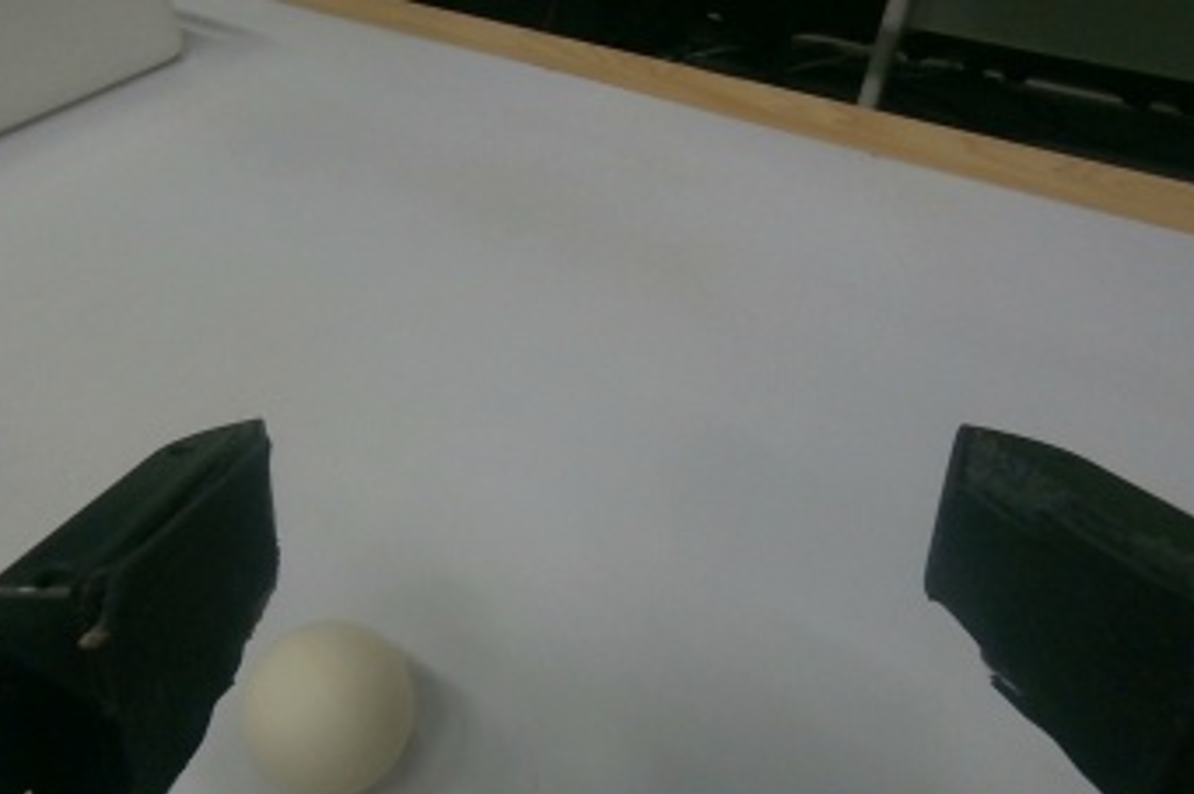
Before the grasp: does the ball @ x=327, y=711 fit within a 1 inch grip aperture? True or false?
False
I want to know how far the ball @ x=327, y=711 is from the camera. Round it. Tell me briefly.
Measured from the camera, the ball @ x=327, y=711 is 7 inches away.
